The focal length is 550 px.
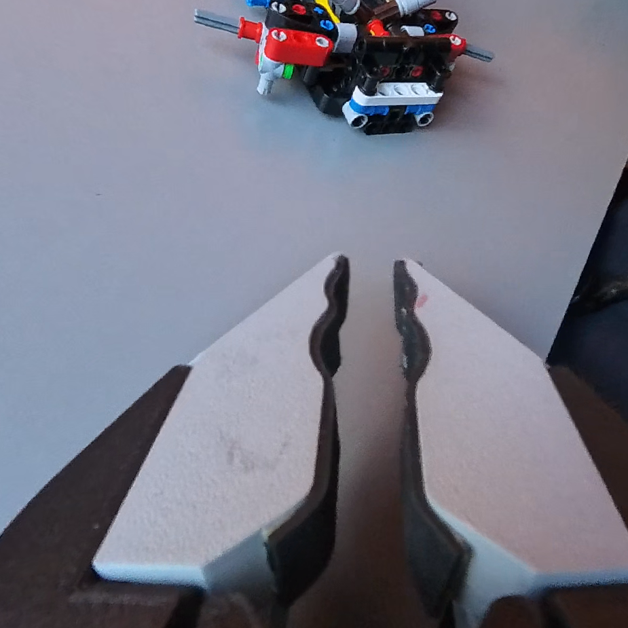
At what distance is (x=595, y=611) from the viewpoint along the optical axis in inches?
2.24

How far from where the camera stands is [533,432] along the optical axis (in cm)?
7.9

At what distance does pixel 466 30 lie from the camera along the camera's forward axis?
27.8 centimetres

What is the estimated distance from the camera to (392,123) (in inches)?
8.69

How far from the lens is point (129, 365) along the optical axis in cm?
15.3

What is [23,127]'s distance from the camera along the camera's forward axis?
0.589ft

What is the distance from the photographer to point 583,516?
0.218 ft

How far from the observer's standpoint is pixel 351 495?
0.497ft

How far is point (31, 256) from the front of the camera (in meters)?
0.161
